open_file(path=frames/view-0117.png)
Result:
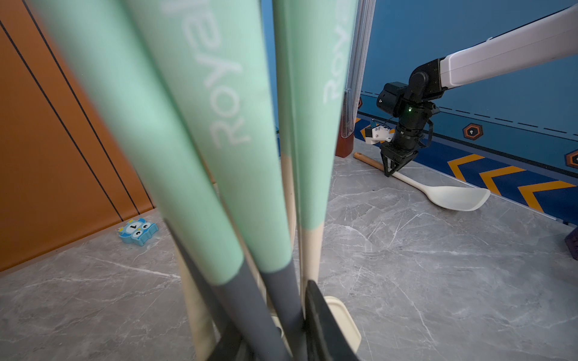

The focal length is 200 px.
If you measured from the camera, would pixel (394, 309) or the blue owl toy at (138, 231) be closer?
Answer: Pixel (394, 309) is in front.
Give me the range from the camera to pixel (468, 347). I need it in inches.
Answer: It's roughly 10.8 in from the lens.
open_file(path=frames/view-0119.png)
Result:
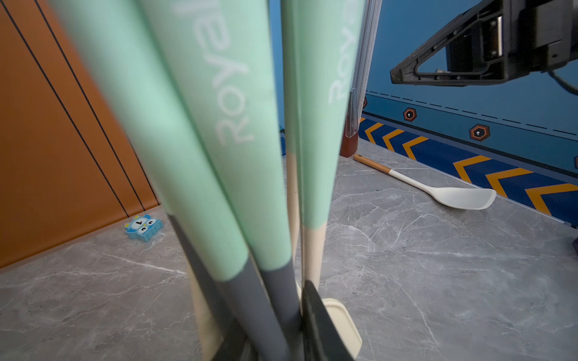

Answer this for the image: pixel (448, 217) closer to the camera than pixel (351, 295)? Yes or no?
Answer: no
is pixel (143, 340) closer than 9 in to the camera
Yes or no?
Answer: no
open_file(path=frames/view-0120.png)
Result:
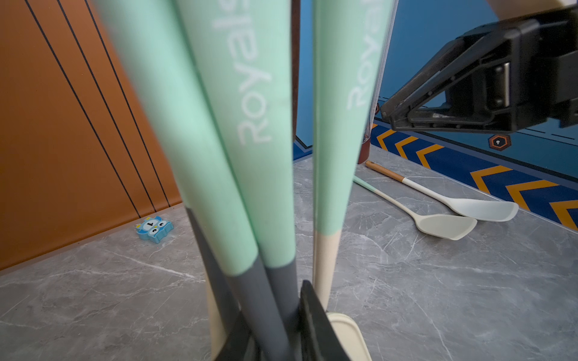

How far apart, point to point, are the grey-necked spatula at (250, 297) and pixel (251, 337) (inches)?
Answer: It's about 1.0 in.
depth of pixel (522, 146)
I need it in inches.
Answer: The depth is 19.9 in.
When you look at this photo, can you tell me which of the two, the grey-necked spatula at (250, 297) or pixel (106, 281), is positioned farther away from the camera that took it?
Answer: Pixel (106, 281) lies farther out.
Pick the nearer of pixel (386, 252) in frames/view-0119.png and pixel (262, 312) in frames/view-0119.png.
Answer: Pixel (262, 312) in frames/view-0119.png.
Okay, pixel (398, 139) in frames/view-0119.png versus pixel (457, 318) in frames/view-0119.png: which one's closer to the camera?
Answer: Pixel (457, 318) in frames/view-0119.png is the nearer one.
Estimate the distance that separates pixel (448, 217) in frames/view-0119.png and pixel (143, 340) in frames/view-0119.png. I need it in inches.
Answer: Looks like 24.3 in.
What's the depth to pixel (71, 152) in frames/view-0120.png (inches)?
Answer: About 15.9 in.
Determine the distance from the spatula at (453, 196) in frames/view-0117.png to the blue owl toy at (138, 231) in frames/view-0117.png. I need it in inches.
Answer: Straight line: 29.7 in.
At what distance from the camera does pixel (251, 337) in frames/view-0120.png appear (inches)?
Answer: Pixel (251, 337) in frames/view-0120.png sits about 2.6 in away.
